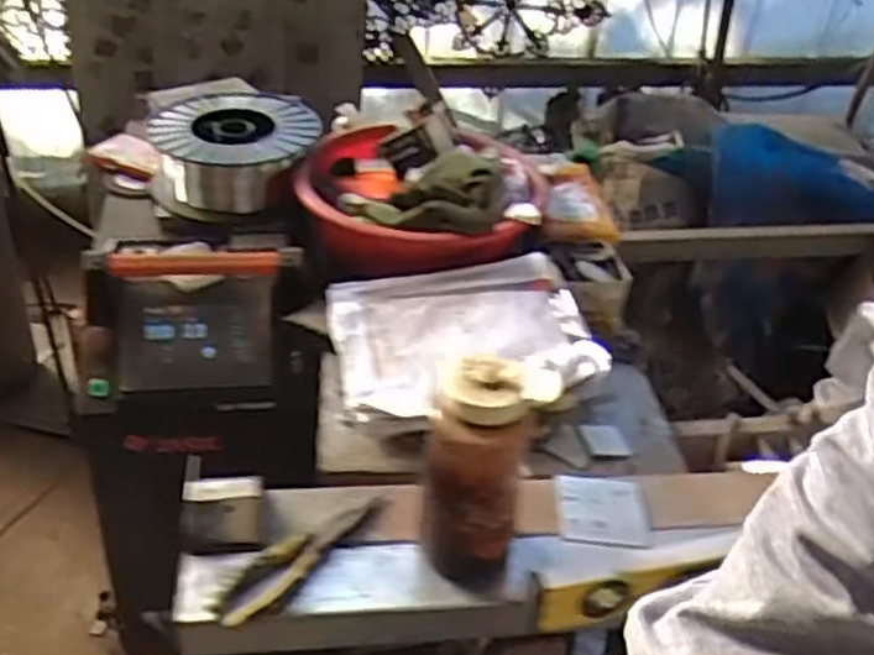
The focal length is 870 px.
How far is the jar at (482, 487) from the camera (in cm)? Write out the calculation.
Edges: (511, 359), (443, 578)
Real size across the view ≈ 19.1 cm
Apparent size = sqrt((511 - 443)^2 + (578 - 359)^2) = 229 px
Depth = focal length * real size / apparent size = 870 * 19.1 / 229 = 72.6 cm
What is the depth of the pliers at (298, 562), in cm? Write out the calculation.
Edges: (223, 627), (377, 496)
Real size across the view ≈ 18.1 cm
Apparent size = sqrt((377 - 223)^2 + (627 - 496)^2) = 202 px
Depth = focal length * real size / apparent size = 870 * 18.1 / 202 = 78.0 cm
